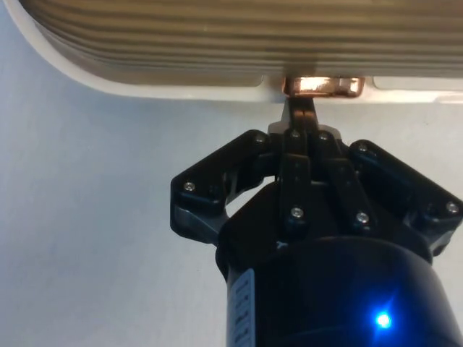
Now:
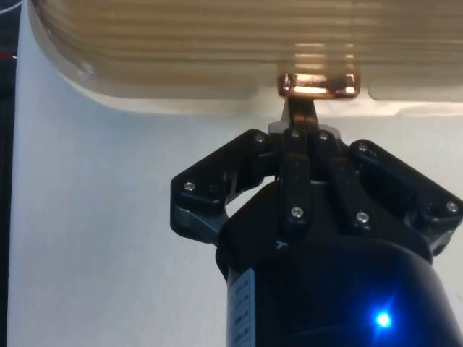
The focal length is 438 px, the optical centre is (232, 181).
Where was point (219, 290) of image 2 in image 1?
[221, 290]
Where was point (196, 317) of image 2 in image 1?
[195, 319]
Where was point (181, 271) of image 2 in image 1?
[179, 269]
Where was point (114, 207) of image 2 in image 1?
[105, 200]
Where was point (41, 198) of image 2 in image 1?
[23, 189]
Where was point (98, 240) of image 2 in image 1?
[87, 235]
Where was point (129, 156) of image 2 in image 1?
[121, 143]
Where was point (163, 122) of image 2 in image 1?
[158, 105]
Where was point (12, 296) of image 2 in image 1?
out of view
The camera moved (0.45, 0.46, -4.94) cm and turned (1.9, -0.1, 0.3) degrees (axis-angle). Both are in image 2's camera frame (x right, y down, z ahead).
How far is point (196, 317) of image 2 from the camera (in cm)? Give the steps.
Same point in image 1: (195, 319)
Lens distortion: small
Corrected for the turn = (195, 319) rotated by (-1.9, 0.1, -0.3) degrees = (196, 335)
Disparity in y = 335 - 317 = 18 px
Pixels from centre = 335 - 181 = 154 px
Depth = (focal length * move down - pixels from centre * move ahead) / disparity = (438 * 0.46 - 154 * (-4.94)) / 18 = (201.48 - (-760.76)) / 18 = 962.24 / 18 = 53.5 cm
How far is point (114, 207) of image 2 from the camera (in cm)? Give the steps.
Same point in image 1: (105, 200)
Lens distortion: small
Corrected for the turn = (105, 200) rotated by (-1.9, 0.1, -0.3) degrees = (106, 215)
Disparity in x = 106 - 114 = -8 px, too small to triangulate
Depth by eye: about 49.0 cm
